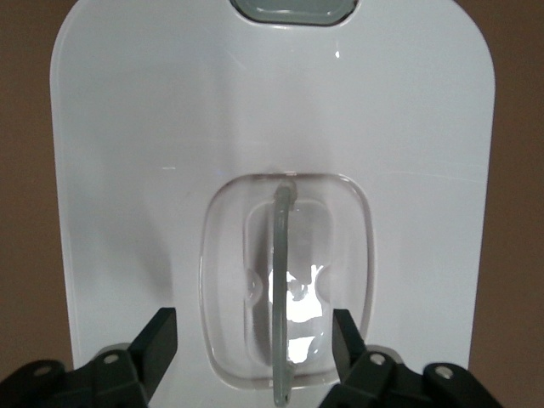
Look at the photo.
Q: How far does the spot at column 345, row 56 lie from the point of view of this shot, in cm?
A: 16.6
Q: Looking at this photo, is the spot at column 268, row 360 or the spot at column 100, row 66 farther from where the picture was taken?
A: spot at column 268, row 360
Q: Give the depth of the spot at column 54, row 221 relative to the camera. Report lengths in cm.
A: 16.7
